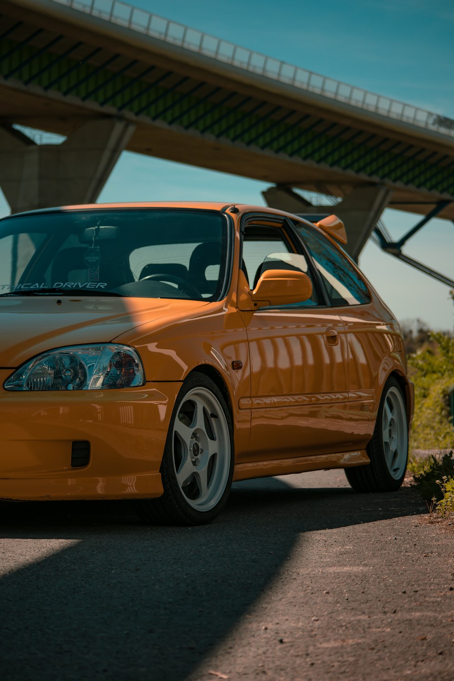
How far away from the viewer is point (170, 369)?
5172 millimetres

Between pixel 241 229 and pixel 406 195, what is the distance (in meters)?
63.1

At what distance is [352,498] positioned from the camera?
23.6 ft

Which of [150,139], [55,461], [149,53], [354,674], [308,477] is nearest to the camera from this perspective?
[354,674]

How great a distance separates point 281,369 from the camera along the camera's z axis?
6.18m

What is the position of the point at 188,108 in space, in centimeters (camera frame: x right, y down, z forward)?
(-165, -1000, 4622)

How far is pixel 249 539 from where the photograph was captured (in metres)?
4.97

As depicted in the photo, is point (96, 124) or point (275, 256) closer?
point (275, 256)

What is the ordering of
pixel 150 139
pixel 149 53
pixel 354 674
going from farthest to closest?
pixel 150 139
pixel 149 53
pixel 354 674

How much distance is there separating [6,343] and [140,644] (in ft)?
7.45

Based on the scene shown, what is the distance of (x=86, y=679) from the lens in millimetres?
2812

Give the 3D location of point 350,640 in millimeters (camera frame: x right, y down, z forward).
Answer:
(365, 888, 3172)

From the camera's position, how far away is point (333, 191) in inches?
2557

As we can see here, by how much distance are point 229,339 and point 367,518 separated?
4.11ft

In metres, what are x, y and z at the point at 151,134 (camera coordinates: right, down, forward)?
(-3.41, -9.33, 48.56)

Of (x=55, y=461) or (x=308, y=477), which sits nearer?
(x=55, y=461)

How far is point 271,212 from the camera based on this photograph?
6953 millimetres

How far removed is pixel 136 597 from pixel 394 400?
4.53 metres

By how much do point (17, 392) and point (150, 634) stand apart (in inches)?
77.1

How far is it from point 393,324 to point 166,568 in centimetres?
429

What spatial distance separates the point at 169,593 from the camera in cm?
379

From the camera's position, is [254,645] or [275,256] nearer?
[254,645]

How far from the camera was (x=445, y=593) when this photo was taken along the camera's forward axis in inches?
149
